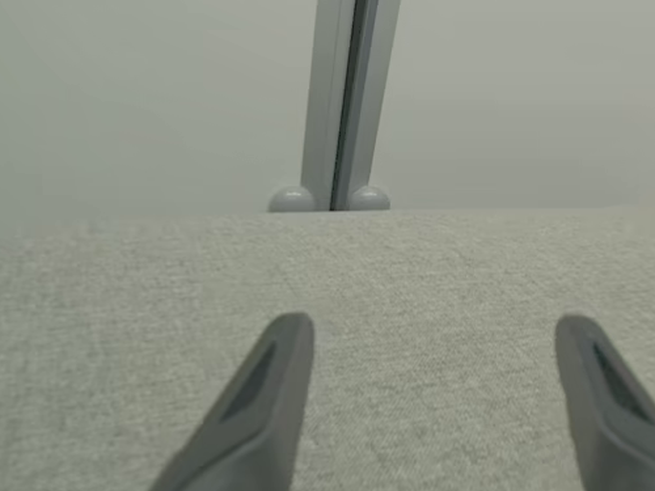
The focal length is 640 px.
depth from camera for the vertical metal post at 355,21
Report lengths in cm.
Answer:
53.4
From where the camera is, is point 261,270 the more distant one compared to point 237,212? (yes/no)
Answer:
No
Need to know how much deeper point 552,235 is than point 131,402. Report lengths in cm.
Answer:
11.8
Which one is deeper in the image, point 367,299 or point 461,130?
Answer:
point 461,130
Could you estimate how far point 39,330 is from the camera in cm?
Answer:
19.9
